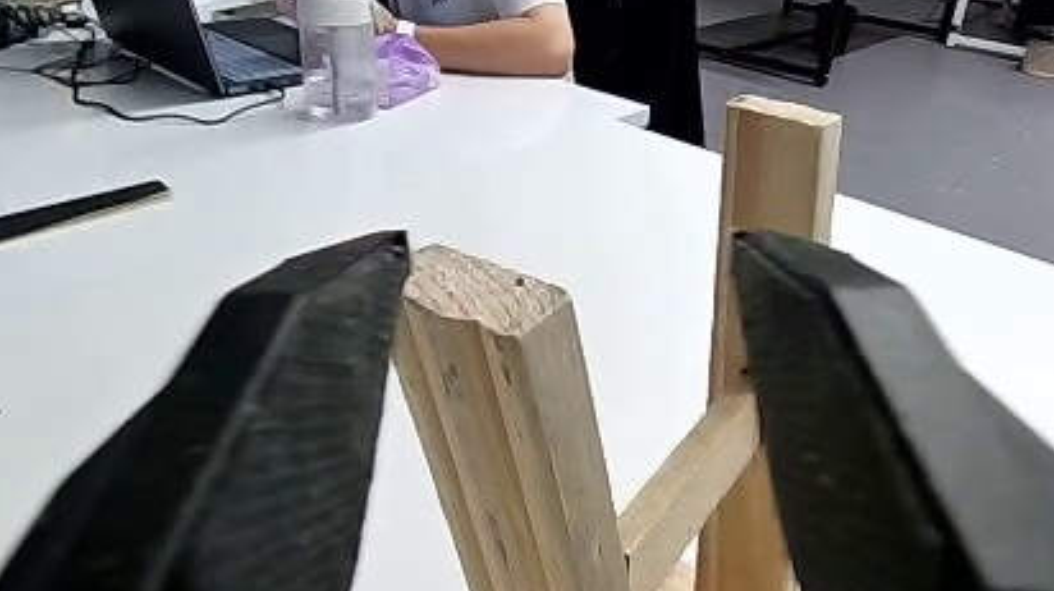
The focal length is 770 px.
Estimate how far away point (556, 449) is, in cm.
14.7
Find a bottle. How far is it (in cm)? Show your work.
Position in the image: (331, 3)
Endpoints: (302, 50), (371, 44)
Apparent span = √((371 − 302)² + (50 − 44)²) = 69 px
Real span ≈ 7.4 cm
Depth = focal length × real span ÷ apparent span = 770 × 7.4 ÷ 69 = 82.6 cm
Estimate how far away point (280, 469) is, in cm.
6.5
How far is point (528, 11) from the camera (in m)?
1.030
